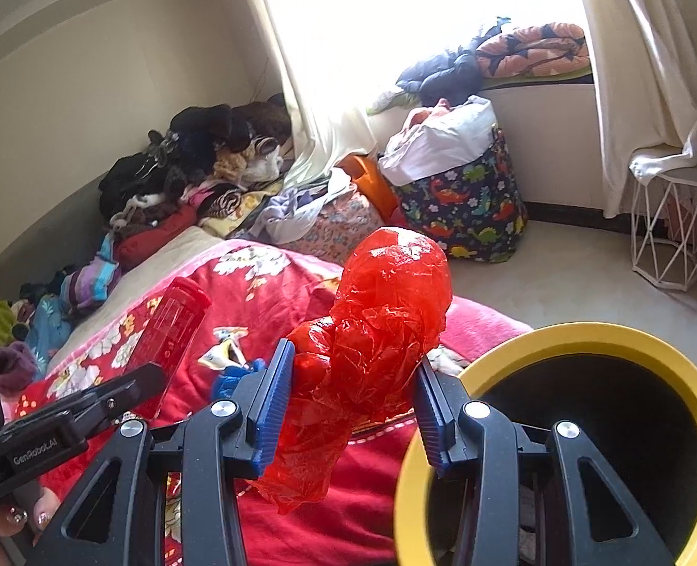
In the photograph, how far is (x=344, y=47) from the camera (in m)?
1.58

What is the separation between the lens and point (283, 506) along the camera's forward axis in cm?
12.5

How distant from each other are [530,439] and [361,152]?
1.76 meters

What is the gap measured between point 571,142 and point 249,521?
4.769ft

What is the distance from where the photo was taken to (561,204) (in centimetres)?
115.7

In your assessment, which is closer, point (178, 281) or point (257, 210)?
point (178, 281)

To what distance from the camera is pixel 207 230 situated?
5.445 ft

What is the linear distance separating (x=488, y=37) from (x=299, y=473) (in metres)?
1.62

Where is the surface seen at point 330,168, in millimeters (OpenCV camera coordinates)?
(-98, -614, 1630)

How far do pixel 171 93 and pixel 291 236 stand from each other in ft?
5.94

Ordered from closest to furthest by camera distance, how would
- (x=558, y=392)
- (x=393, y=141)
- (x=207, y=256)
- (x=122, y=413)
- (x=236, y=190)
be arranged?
1. (x=122, y=413)
2. (x=558, y=392)
3. (x=207, y=256)
4. (x=393, y=141)
5. (x=236, y=190)

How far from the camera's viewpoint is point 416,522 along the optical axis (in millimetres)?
147

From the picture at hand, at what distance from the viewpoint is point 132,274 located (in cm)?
122.7

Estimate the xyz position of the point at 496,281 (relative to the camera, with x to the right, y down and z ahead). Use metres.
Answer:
(0.559, -0.001, 1.112)

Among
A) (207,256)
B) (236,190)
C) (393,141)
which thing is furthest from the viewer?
(236,190)

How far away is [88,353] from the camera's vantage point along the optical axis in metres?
0.53

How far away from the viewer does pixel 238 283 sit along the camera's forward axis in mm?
585

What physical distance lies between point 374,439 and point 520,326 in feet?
0.78

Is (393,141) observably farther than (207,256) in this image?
Yes

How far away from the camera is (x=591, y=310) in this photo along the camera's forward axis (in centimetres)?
80.6

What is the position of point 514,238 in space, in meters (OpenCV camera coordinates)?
(0.676, -0.177, 1.159)

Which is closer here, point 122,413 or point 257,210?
point 122,413

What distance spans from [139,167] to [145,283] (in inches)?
41.01
